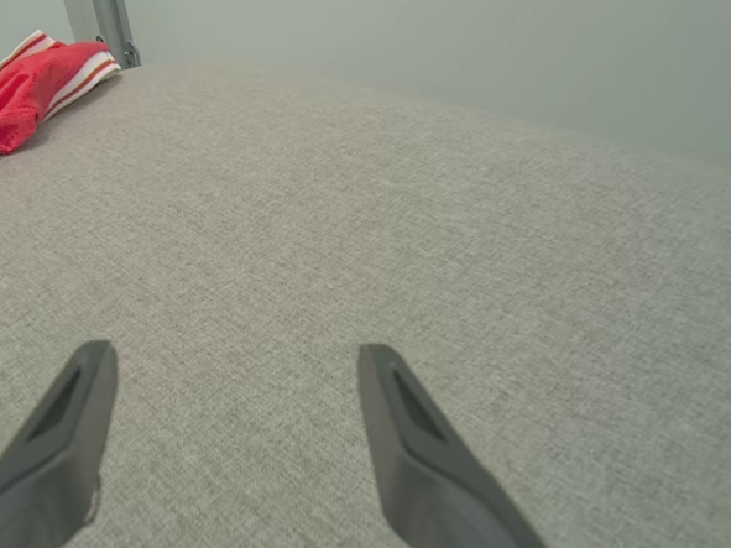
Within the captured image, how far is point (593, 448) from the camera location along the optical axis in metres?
0.171

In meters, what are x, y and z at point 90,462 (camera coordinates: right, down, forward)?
(-0.038, 0.027, 0.080)

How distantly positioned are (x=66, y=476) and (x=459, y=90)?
669 mm

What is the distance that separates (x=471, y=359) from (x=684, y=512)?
2.52 inches

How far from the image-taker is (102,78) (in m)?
0.432

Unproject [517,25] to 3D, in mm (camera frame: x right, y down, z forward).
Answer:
(136, -230, 629)

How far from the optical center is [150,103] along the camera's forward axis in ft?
1.309

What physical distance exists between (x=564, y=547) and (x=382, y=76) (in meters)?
0.658

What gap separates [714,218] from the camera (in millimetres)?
267

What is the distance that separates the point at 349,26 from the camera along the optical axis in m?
0.737

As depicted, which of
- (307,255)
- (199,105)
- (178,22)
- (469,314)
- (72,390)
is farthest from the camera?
(178,22)

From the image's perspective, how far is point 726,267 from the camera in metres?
0.237

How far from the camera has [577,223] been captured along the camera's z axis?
26.0cm

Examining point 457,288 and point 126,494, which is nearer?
point 126,494

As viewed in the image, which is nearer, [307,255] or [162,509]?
[162,509]

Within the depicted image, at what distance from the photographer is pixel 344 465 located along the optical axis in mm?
164

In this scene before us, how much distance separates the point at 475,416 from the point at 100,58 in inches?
15.74

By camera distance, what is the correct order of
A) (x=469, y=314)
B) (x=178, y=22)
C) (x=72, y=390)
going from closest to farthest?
1. (x=72, y=390)
2. (x=469, y=314)
3. (x=178, y=22)

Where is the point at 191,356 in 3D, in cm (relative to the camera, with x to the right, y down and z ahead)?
(-5.7, 2.8, 19.8)

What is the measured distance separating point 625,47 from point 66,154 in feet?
1.555

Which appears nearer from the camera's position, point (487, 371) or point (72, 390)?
point (72, 390)

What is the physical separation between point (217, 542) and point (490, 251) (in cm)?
14.7

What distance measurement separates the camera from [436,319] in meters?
0.211
